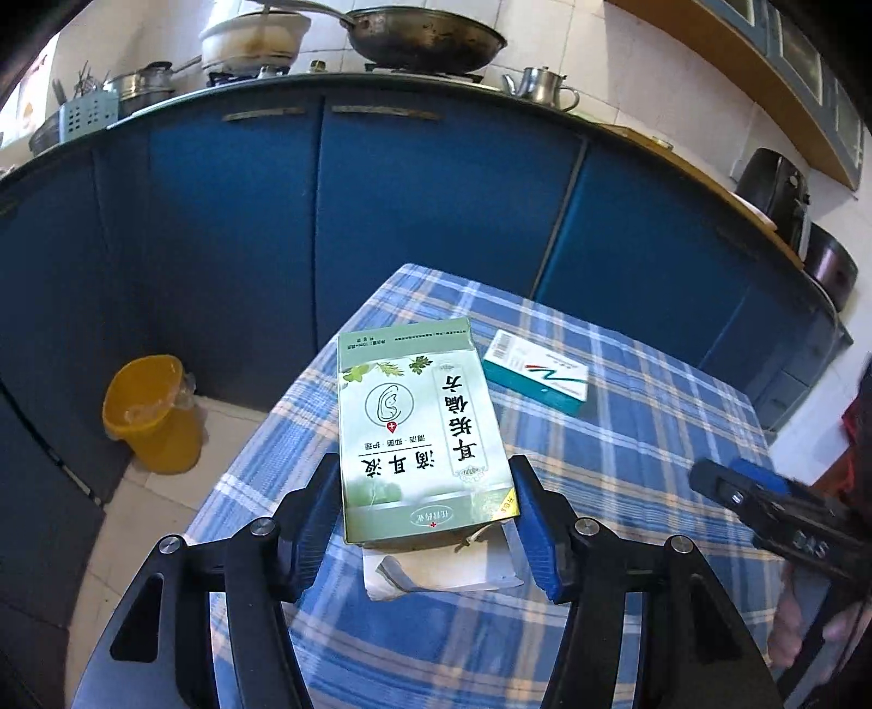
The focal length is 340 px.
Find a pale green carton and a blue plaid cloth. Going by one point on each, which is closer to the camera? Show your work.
Pale green carton: at (422, 454), depth ≈ 10.8 cm
Blue plaid cloth: at (622, 458), depth ≈ 23.5 cm
Comparison: 10.8 < 23.5
Closer: pale green carton
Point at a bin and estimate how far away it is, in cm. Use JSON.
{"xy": [150, 409], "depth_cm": 51.3}
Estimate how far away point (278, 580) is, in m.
0.06
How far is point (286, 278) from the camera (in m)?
0.55
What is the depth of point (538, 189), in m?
0.42
